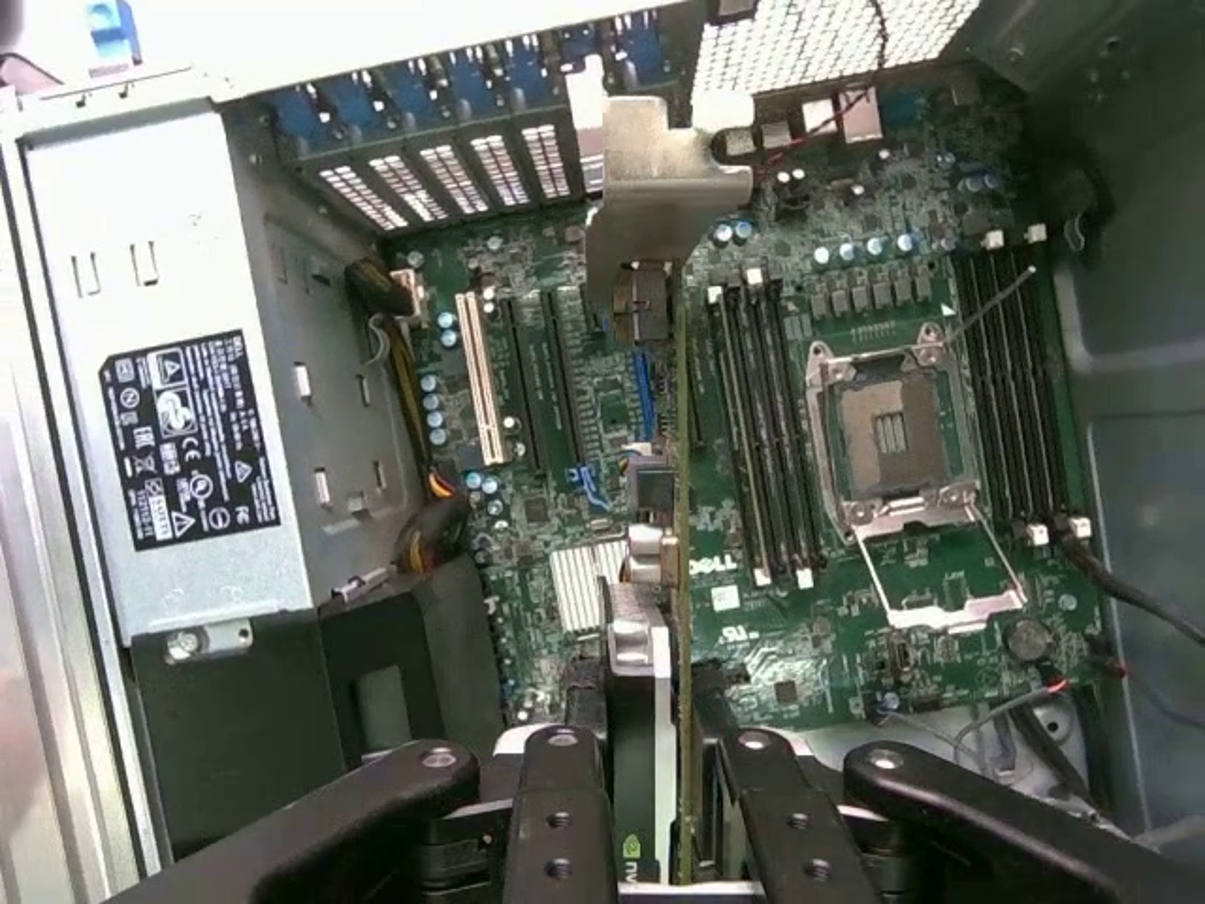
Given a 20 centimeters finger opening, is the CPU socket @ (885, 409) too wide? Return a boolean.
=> False
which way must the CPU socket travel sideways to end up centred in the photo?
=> left
